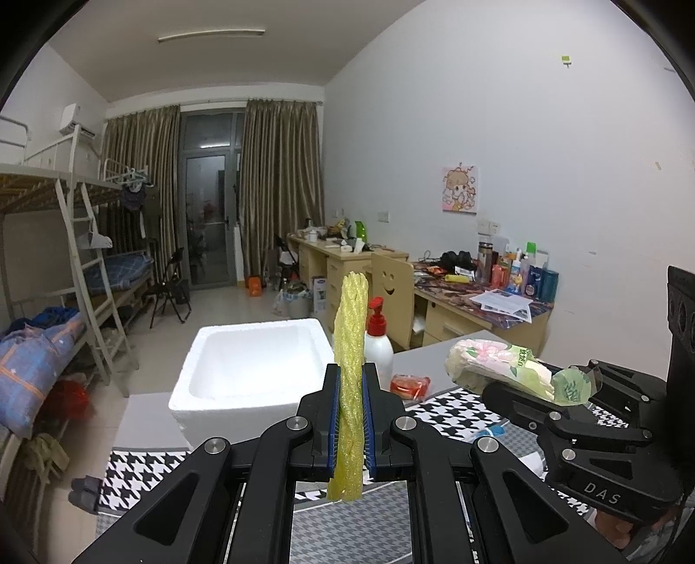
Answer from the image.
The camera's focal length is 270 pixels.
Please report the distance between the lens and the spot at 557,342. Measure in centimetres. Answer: approx. 101.1 cm
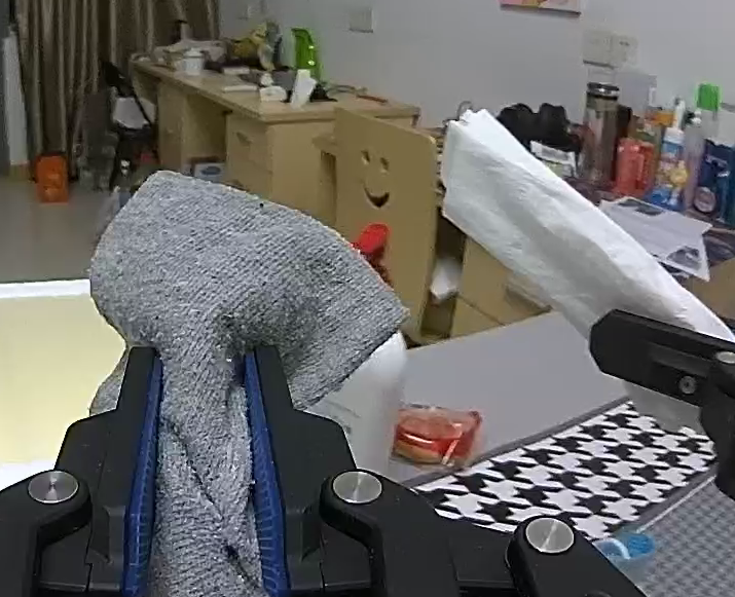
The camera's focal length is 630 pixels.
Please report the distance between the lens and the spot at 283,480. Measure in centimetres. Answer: approx. 8.1 cm
